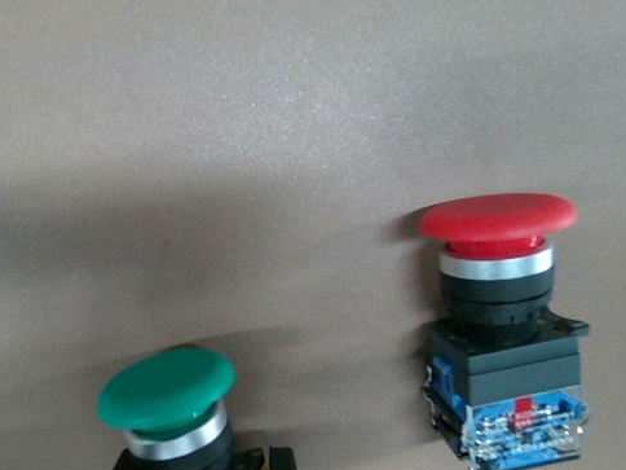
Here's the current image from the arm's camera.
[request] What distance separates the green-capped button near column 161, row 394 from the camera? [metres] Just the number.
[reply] 0.130
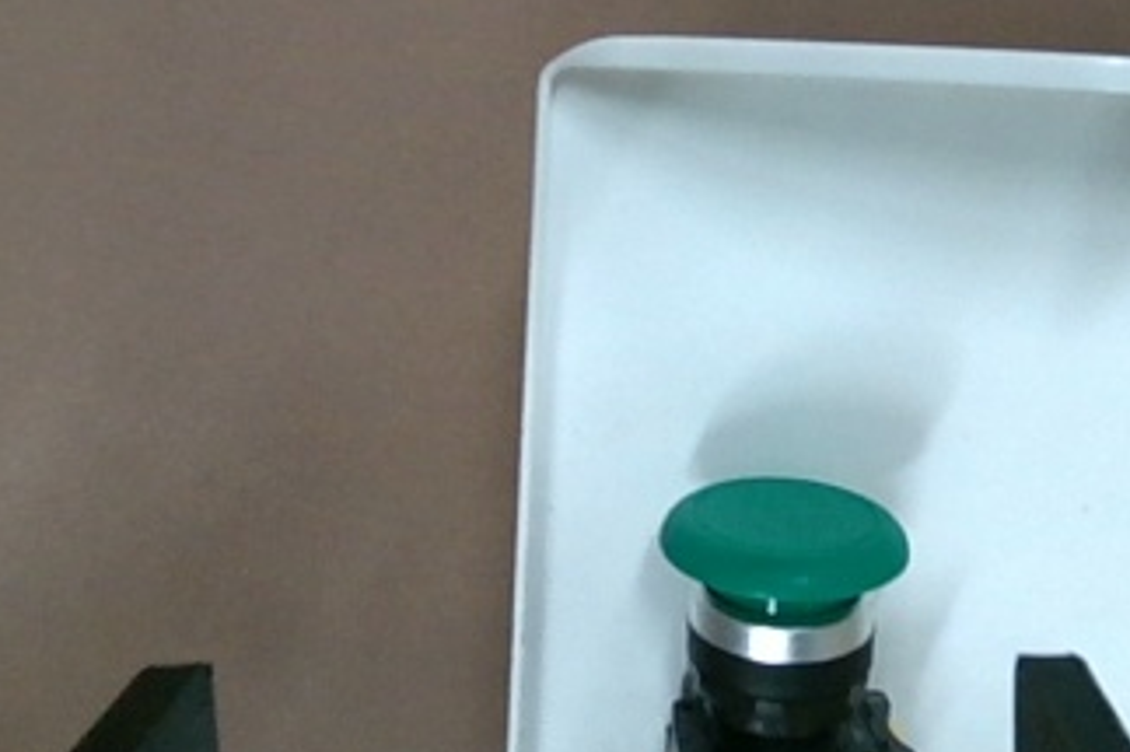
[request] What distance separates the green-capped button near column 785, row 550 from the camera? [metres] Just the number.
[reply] 0.227
